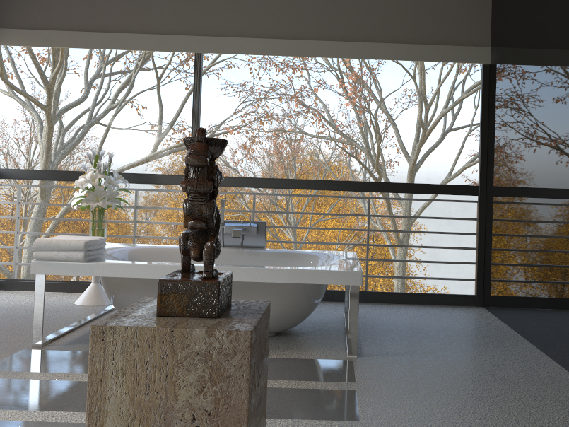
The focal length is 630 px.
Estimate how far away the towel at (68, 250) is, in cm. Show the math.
Edge pixels: (33, 248), (105, 248)
Physical size ≈ 43.7 cm
Size in the image = 105 - 33 = 72 px
Distance = focal length · physical size / size in the image = 630 · 43.7 / 72 = 382.4 cm
